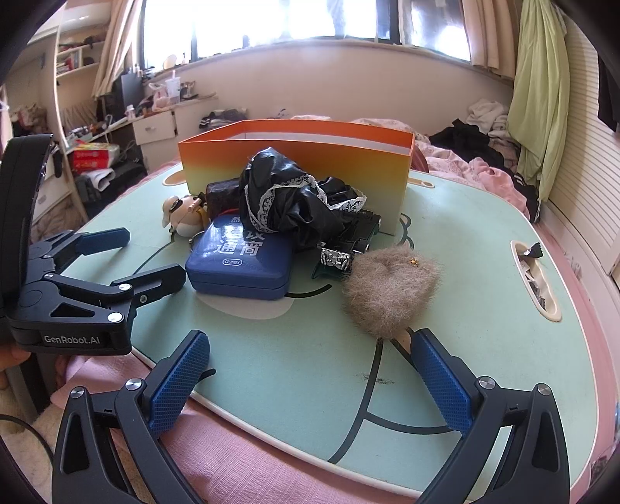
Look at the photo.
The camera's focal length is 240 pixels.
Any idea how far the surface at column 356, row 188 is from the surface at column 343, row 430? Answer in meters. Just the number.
0.165
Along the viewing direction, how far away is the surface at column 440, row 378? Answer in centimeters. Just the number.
7.5
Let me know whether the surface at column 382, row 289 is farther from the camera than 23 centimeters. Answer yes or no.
No.
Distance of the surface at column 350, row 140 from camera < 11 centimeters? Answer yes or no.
No.
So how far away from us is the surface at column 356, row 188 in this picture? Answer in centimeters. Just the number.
18.2
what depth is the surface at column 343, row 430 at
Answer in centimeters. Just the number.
8.4
